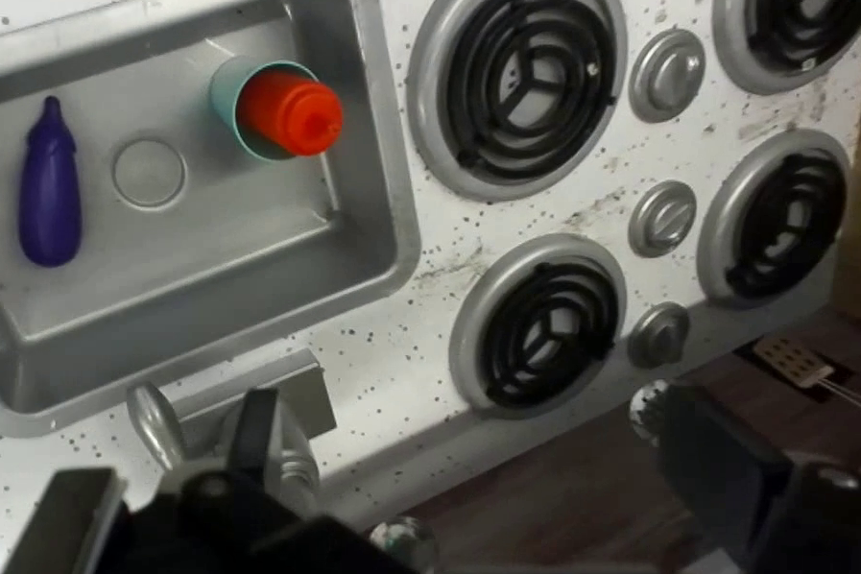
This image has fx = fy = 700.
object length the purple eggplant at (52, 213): 0.086 m
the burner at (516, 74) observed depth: 0.374 m
